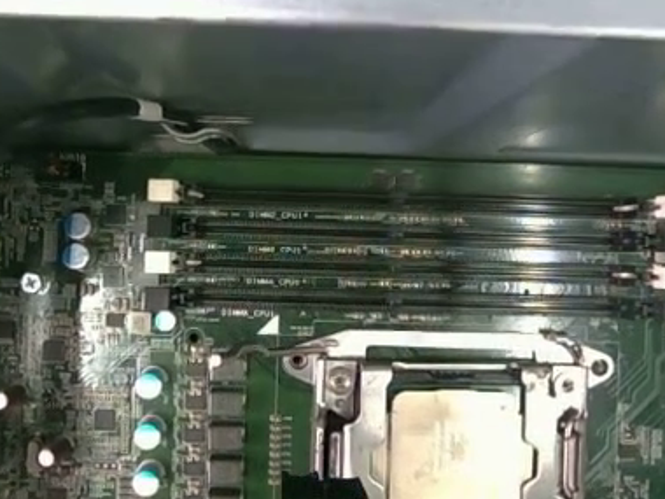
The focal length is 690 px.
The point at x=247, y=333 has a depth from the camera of 216 millimetres.
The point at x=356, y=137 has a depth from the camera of 193 millimetres.
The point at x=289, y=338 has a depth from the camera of 217 millimetres.
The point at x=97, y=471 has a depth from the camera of 211 millimetres.
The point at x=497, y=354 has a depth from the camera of 221 millimetres.
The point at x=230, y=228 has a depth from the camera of 213 millimetres.
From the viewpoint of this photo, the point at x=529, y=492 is 217 millimetres away.
